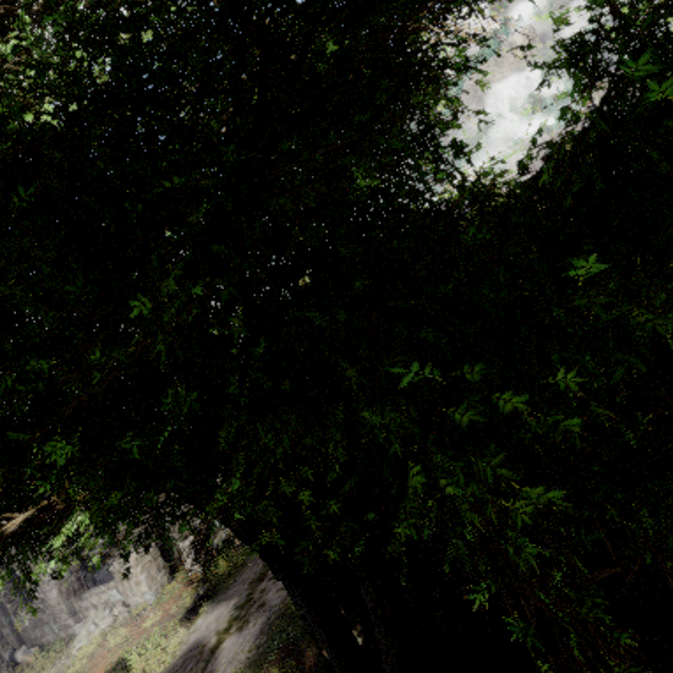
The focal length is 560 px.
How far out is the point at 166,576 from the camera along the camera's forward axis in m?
21.2

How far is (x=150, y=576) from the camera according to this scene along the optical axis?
20.6m

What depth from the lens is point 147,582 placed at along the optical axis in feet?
66.8

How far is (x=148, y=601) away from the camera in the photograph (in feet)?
66.5

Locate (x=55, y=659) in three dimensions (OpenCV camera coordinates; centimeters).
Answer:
(-1043, 1174, 2004)

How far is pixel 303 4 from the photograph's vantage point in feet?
9.83

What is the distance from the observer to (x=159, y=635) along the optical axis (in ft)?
55.9

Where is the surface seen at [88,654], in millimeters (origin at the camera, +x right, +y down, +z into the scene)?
(-8478, 10622, 18554)

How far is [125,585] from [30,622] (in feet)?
22.7

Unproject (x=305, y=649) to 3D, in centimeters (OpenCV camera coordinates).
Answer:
(-84, 690, 1282)

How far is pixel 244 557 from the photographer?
19.5 meters

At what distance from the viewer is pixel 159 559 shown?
2122 cm

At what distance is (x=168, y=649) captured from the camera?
51.3 feet
